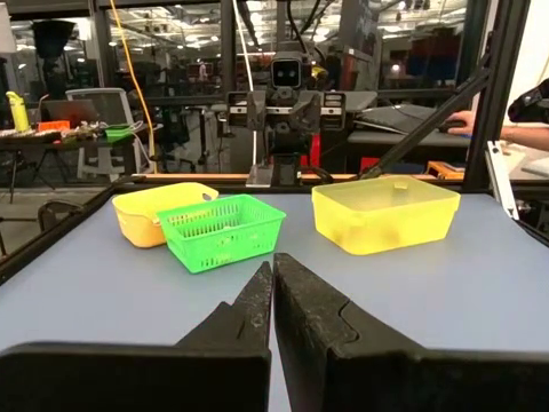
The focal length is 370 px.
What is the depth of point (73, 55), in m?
2.807
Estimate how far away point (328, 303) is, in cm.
7.3
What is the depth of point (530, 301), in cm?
37.9
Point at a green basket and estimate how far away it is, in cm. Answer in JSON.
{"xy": [214, 235], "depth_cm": 45.8}
